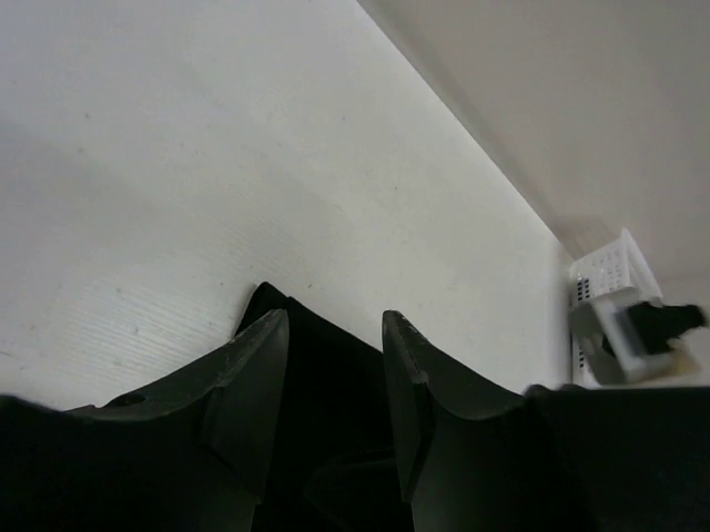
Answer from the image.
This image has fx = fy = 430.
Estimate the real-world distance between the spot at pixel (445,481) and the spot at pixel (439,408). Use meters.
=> My estimate is 0.010 m.
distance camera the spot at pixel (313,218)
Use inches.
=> Approximately 14.7 in.
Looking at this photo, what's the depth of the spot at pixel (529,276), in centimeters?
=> It's roughly 67.1 cm from the lens.
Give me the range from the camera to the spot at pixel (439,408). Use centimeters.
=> Maybe 6.5 cm.
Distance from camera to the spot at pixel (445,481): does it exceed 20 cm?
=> nope
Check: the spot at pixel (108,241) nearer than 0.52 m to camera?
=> yep
